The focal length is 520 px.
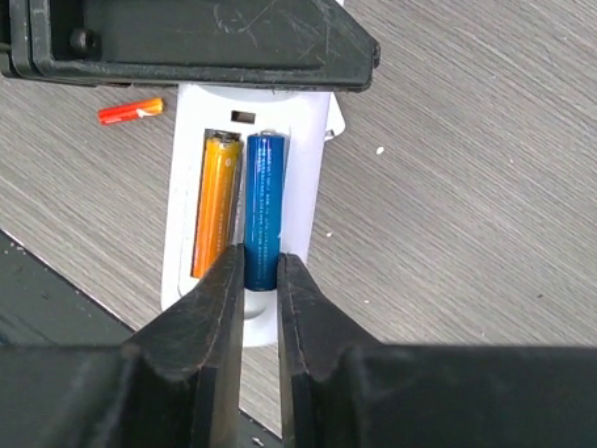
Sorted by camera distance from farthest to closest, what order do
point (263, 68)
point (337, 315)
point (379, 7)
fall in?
point (379, 7) > point (263, 68) > point (337, 315)

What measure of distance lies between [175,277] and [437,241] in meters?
0.214

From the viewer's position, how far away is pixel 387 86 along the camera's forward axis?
32.3 centimetres

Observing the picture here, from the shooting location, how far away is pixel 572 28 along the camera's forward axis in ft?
1.044

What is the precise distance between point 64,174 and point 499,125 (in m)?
0.281

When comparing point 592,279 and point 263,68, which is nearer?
point 263,68

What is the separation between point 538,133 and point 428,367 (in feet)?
1.076

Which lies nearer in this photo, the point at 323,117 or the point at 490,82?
the point at 323,117

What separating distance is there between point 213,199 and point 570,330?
0.920 feet

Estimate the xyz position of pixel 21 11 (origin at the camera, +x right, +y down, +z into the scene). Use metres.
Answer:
(-0.064, -0.049, 0.112)

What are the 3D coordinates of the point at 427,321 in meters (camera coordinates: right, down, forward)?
(0.081, 0.061, 0.335)

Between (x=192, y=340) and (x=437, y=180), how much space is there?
0.270 m

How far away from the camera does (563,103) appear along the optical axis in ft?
1.057

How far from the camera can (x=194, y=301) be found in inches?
4.01

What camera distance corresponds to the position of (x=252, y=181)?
139 millimetres

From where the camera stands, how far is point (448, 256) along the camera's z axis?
0.331 m

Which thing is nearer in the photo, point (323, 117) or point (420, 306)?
point (323, 117)

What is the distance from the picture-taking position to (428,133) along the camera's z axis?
32.5cm

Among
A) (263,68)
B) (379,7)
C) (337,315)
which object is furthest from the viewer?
(379,7)

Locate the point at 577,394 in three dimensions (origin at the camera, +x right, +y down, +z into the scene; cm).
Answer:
(1.8, 1.1, 3.4)

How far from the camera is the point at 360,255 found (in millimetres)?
332

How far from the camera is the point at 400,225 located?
330mm

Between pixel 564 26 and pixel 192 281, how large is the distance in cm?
29.1
